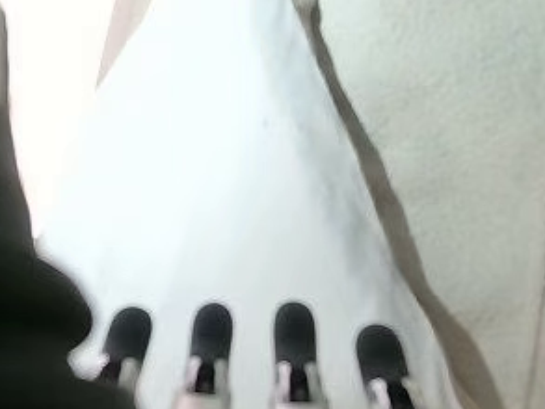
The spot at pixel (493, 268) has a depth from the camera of 53.8 cm.
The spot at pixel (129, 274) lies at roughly 82.7 cm from the camera.
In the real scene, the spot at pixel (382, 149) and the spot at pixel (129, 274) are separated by 42.4 cm, point to point.
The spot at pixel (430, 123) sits 58.1 cm from the camera.
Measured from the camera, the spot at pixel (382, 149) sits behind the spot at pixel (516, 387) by 9.0 cm.
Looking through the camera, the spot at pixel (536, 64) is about 55.1 cm away.
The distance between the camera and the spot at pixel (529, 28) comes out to 55.7 cm.
